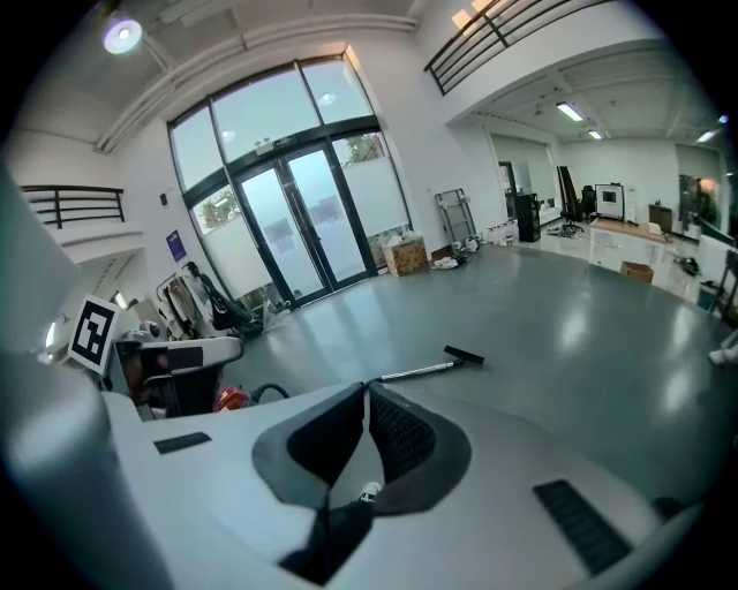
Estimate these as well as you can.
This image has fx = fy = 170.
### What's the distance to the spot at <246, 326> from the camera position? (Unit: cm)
243.6 centimeters

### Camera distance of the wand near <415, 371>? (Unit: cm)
105.5 centimeters

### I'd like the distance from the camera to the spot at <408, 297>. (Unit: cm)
203.5 centimeters

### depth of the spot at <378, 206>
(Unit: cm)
277.7 centimeters

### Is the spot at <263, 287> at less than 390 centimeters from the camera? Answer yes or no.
Yes

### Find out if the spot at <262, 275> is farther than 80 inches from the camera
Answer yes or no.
Yes

